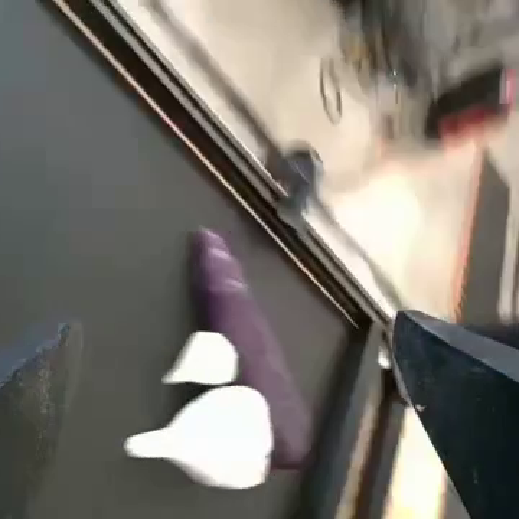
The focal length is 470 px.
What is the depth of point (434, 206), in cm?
252.3
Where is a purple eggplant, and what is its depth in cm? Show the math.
Location: (231, 316)
Edge pixels: (194, 241), (303, 463)
Apparent size = √((303 - 194)² + (463 - 241)²) = 247 px
True size ≈ 18.0 cm
Distance from the camera = focal length × true size / apparent size = 470 × 18.0 / 247 = 34.3 cm
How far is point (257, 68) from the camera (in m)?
1.77
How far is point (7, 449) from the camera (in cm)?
7.4
